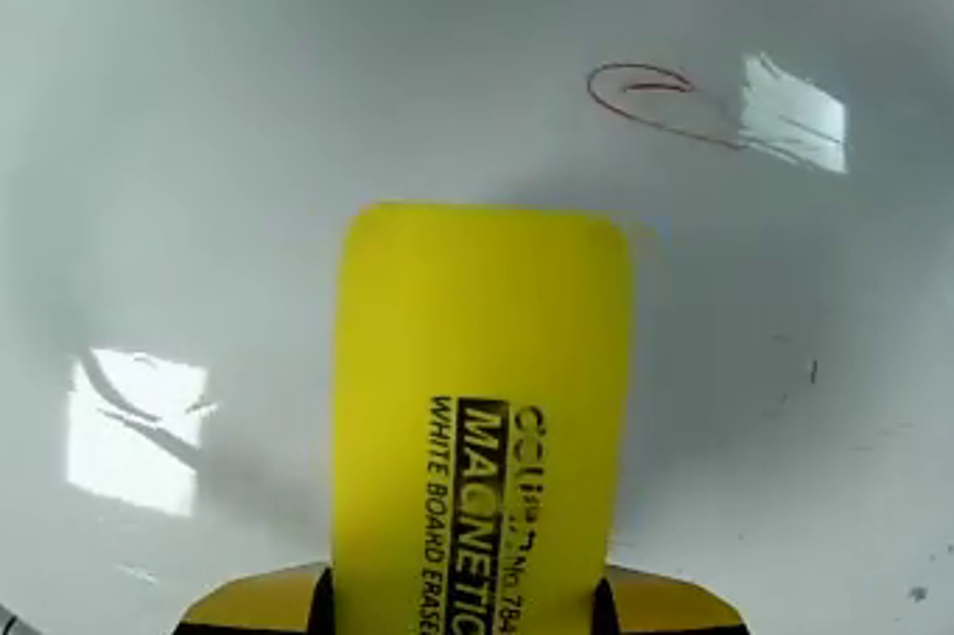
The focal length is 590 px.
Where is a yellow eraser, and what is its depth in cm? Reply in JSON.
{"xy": [482, 317], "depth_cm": 8.9}
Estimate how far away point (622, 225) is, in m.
0.18
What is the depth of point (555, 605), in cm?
8.5
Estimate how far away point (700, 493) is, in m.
0.18
